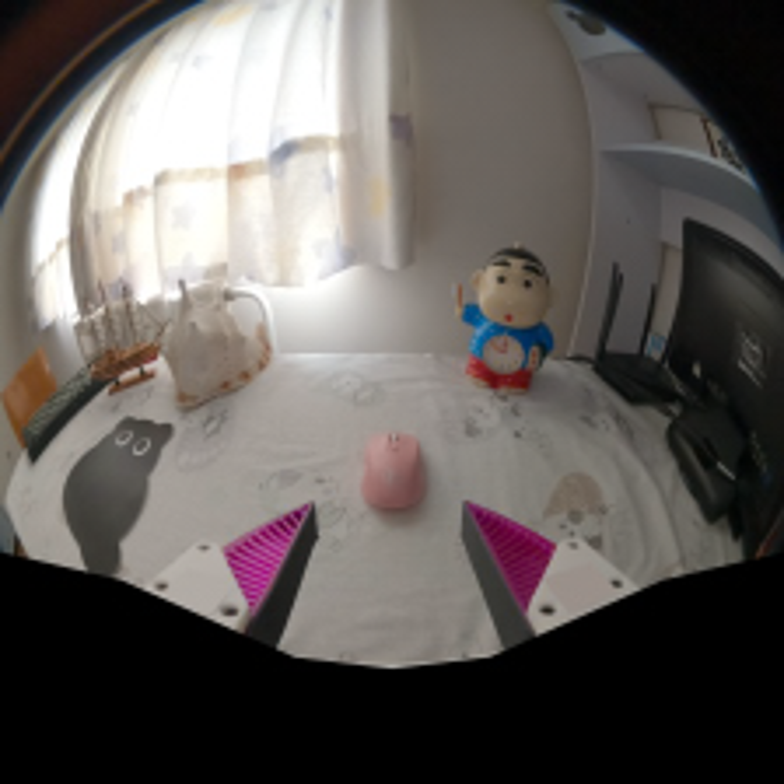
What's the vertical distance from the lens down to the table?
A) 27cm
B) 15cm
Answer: A
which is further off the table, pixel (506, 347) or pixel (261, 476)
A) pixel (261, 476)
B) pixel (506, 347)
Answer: B
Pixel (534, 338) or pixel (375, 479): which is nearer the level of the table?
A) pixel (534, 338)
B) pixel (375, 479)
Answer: B
